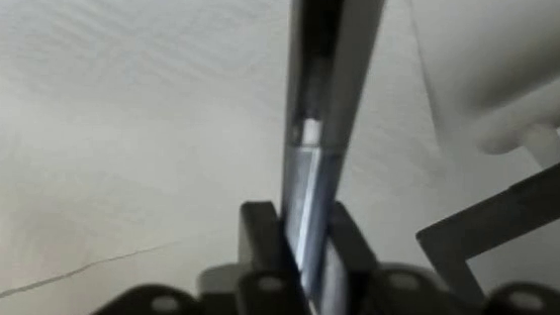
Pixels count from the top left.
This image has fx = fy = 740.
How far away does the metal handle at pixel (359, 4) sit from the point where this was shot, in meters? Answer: 0.124 m
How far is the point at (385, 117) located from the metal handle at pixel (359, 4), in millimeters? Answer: 229 mm
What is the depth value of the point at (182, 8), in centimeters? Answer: 31.7 cm
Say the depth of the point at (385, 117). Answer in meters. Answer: 0.350 m
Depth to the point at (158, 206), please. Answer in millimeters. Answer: 362 mm
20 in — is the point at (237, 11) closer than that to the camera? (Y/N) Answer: Y
